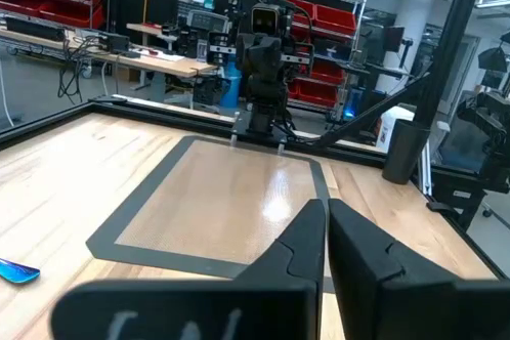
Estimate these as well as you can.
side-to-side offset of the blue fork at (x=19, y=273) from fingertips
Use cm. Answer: 25.3 cm left
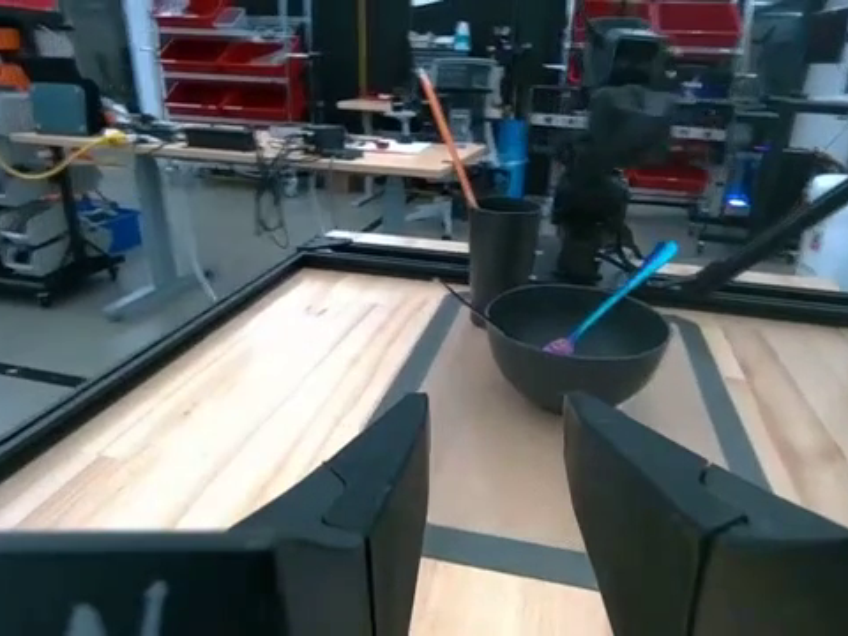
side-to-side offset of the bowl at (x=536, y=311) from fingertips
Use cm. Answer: 7.0 cm right
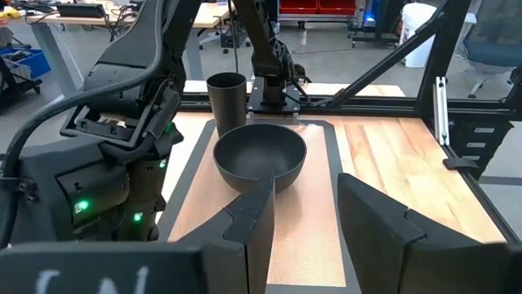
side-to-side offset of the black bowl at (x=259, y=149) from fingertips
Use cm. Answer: 5.4 cm left
